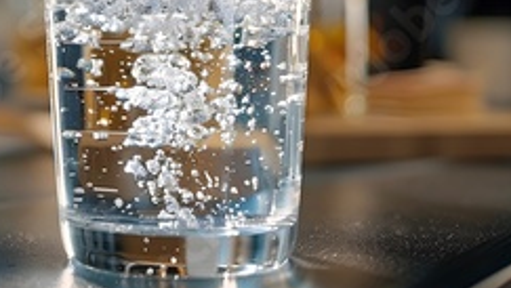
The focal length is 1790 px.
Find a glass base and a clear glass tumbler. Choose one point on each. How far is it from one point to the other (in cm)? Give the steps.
Glass base: pixel (179, 249), depth ≈ 58.3 cm
Clear glass tumbler: pixel (177, 95), depth ≈ 58.9 cm
Gap in the image plane ≈ 5.0 cm
Depth gap = 58.9 - 58.3 = 0.6 cm
Total distance = √(gap in the image plane² + depth gap²) = √(5.0² + 0.6²) = 5.0 cm
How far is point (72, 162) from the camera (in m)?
0.603
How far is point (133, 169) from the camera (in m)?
0.590
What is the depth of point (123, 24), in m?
0.590
